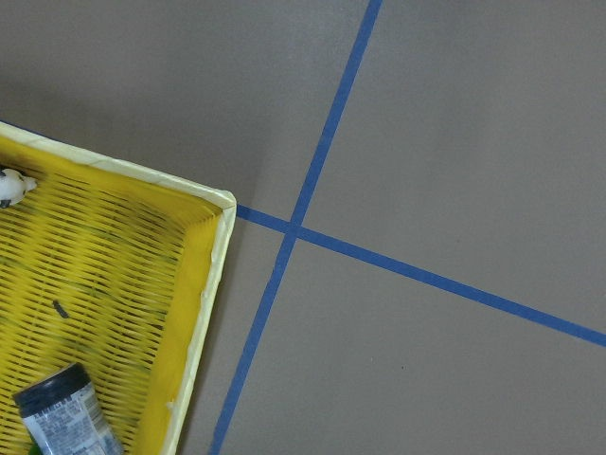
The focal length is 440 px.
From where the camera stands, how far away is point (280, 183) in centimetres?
36.0

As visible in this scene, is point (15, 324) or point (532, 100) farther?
point (532, 100)

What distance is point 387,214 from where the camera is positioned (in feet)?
1.203

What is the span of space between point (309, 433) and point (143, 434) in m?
0.132

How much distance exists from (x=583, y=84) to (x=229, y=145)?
307mm

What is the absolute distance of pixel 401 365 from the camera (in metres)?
0.371

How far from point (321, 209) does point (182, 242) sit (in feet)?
0.376

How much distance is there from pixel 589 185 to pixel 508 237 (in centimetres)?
8.5

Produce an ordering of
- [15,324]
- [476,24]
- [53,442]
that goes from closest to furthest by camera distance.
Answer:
[53,442] → [15,324] → [476,24]

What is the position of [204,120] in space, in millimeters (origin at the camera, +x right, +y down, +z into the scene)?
(-81, -85, 356)

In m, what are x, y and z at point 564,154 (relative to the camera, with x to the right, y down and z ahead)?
(0.225, -0.062, 0.374)

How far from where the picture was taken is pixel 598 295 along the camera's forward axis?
38.0 centimetres

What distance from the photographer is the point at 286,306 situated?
362 mm

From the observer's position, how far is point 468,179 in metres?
0.370

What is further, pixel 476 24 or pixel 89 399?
pixel 476 24

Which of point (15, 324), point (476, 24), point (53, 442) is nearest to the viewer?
point (53, 442)

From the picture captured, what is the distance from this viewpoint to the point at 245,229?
359mm

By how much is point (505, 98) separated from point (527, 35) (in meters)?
0.057

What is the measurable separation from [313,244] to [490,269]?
153mm

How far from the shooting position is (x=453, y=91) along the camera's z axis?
0.367 meters

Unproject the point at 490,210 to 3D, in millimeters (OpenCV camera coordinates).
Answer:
(159, -13, 372)

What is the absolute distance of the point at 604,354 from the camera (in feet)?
1.252
